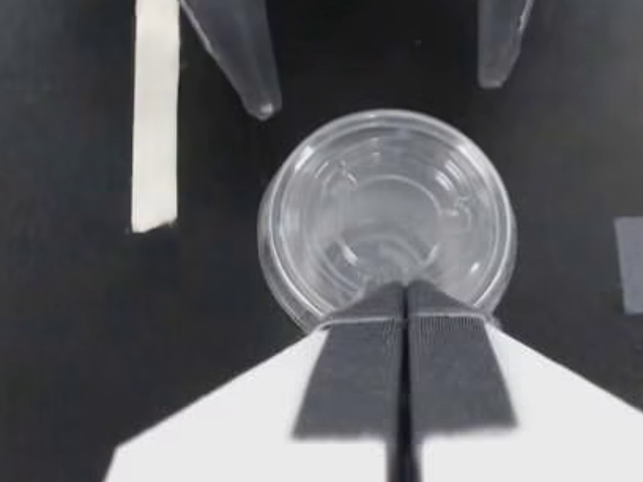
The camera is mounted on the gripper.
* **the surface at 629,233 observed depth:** 20.6 centimetres
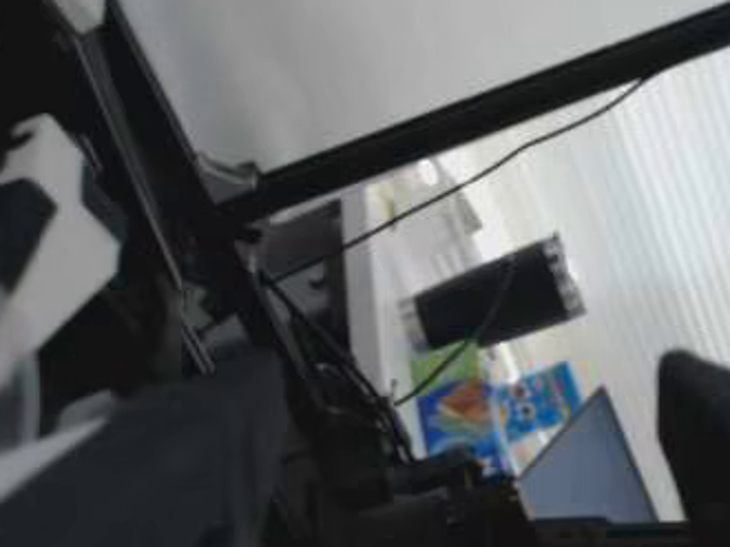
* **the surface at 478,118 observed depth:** 80.0 centimetres
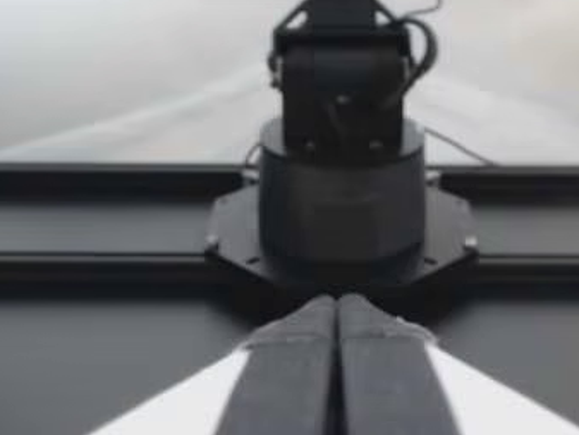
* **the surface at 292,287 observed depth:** 69.1 centimetres
